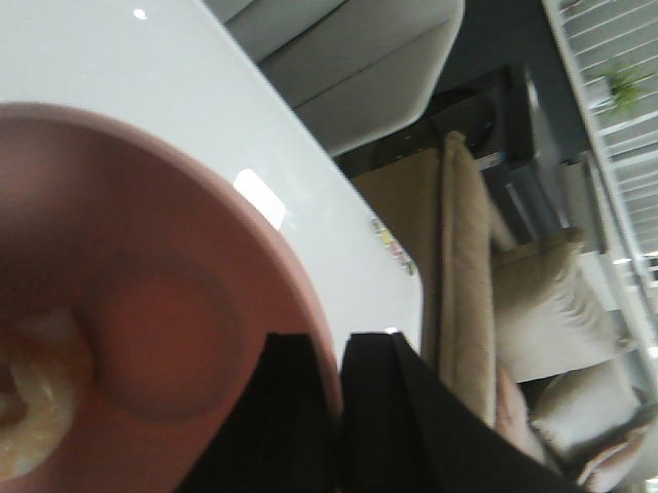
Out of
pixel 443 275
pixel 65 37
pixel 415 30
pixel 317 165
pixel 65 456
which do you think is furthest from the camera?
pixel 443 275

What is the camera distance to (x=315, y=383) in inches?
3.72

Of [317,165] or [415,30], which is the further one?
[415,30]

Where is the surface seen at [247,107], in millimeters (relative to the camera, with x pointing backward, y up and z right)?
(-573, 144, -89)

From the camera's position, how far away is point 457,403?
0.285 ft

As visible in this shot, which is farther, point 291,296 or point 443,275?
point 443,275

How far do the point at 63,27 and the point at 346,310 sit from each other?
0.420 meters

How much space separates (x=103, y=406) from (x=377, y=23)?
97.6 centimetres

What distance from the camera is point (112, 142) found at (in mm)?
134

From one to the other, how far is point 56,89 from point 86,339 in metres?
0.274

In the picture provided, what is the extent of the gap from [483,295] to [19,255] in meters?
1.225

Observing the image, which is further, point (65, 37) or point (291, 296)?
point (65, 37)

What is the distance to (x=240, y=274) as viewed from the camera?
0.512 feet

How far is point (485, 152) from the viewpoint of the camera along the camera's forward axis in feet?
5.904

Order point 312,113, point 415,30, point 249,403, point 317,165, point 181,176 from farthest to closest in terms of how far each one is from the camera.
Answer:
point 312,113 → point 415,30 → point 317,165 → point 181,176 → point 249,403

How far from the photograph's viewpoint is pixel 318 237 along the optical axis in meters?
0.625

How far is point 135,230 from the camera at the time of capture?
161 mm

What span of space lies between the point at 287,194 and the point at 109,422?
439 millimetres

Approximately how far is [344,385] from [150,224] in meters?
0.091

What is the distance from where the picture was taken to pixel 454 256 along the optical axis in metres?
1.337

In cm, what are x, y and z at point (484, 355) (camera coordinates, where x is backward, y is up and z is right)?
(-115.2, -27.5, 36.0)

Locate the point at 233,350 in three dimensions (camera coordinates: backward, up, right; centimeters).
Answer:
(-16.5, -3.8, -3.0)

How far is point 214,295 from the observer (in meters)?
0.166
